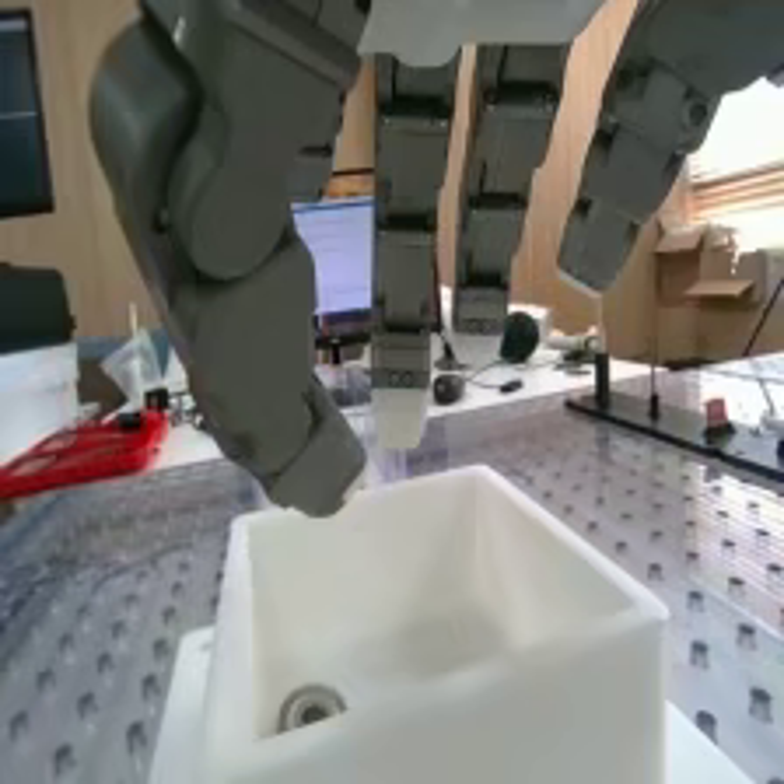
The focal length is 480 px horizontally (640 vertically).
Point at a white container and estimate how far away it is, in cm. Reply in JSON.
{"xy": [463, 631], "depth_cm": 20.1}
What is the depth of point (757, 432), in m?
0.391
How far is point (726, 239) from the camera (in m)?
2.932
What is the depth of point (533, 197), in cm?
298.0
